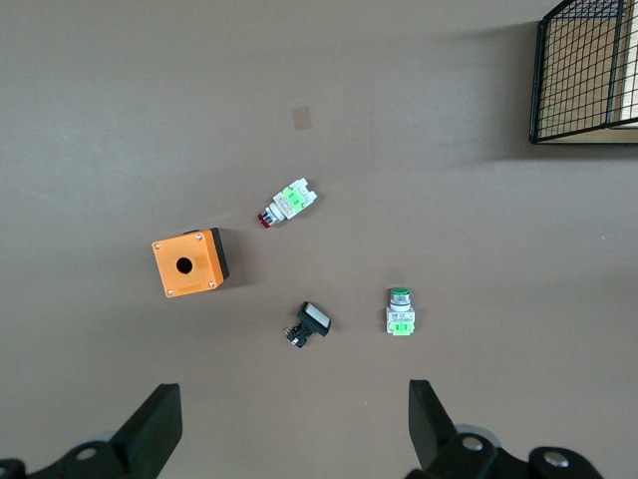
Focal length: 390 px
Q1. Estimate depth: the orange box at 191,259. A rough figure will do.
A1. 20 in

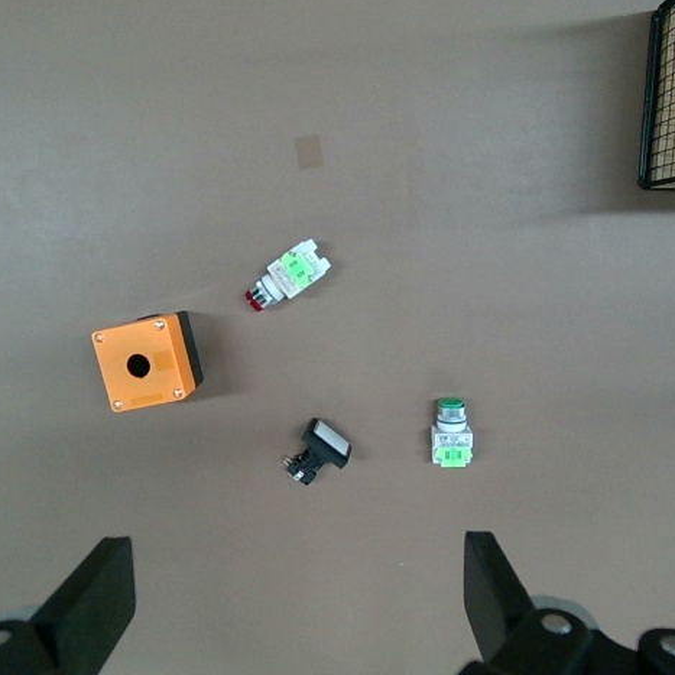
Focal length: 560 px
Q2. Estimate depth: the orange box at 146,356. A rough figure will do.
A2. 20 in

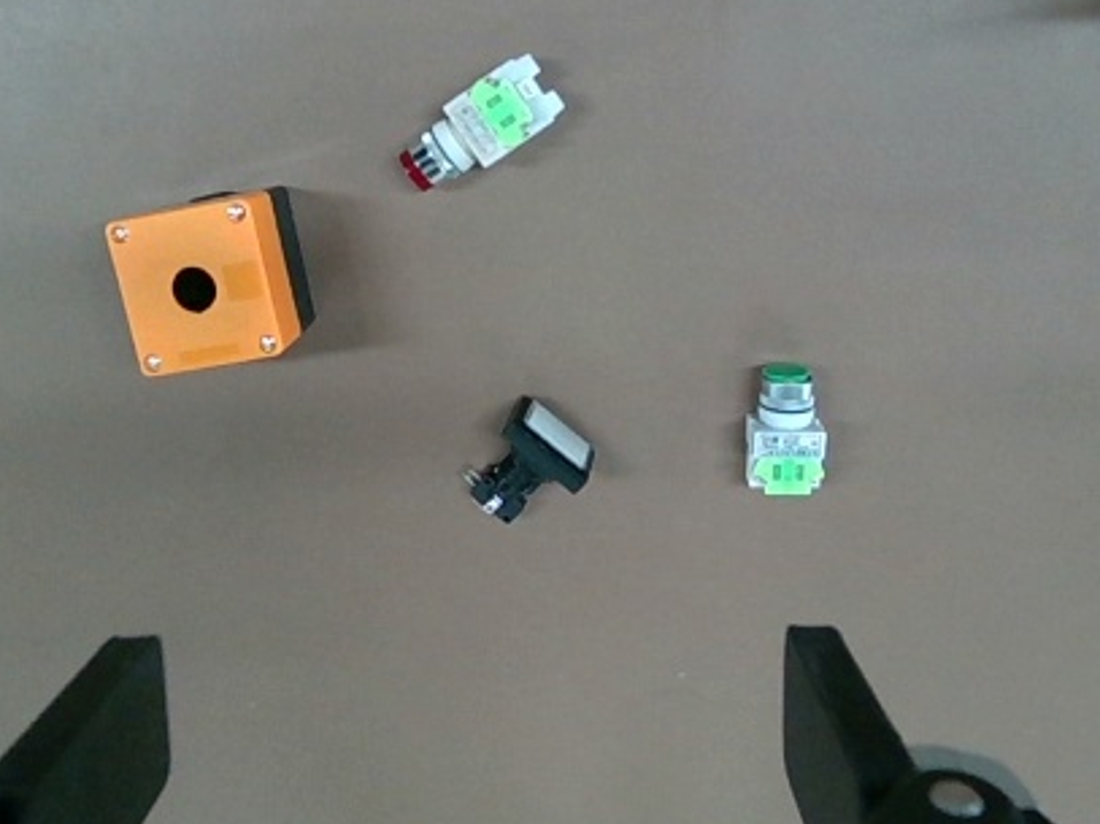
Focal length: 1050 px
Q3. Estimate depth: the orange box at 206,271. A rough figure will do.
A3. 19 in

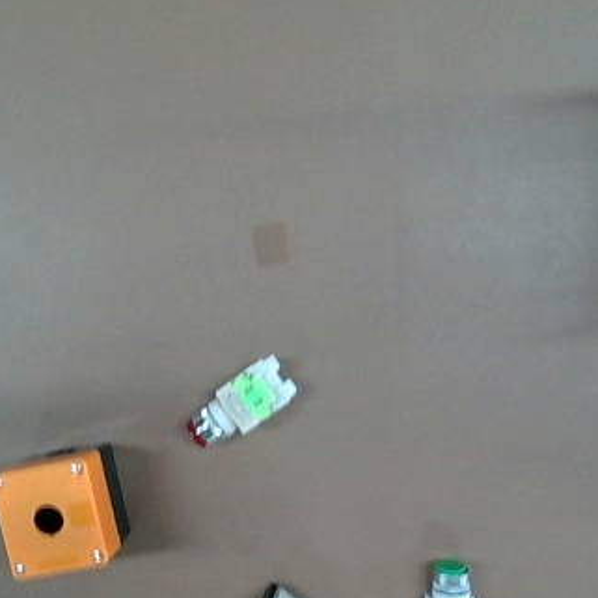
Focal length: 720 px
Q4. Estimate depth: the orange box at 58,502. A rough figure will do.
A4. 20 in

